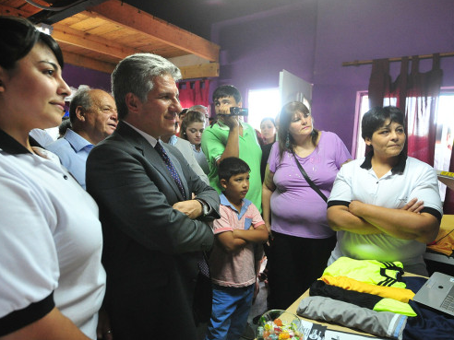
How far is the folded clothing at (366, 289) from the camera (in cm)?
117.4
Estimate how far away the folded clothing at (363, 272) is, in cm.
131.8
